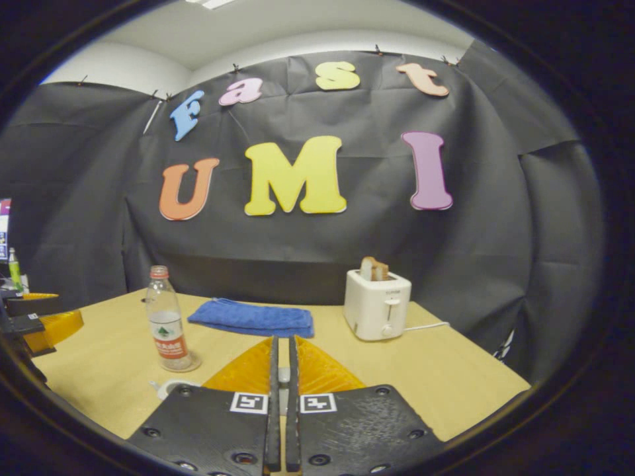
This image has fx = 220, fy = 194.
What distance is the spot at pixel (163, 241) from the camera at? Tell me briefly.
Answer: It's roughly 28 inches from the lens.
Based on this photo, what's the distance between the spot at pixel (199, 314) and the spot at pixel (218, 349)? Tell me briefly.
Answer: Estimated: 7 inches.
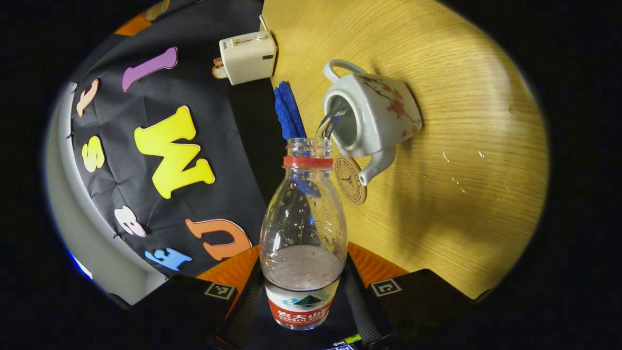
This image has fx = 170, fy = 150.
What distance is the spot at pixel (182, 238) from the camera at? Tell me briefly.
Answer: It's roughly 23 inches from the lens.
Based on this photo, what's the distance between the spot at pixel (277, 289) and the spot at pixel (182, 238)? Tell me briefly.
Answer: Estimated: 32 inches.
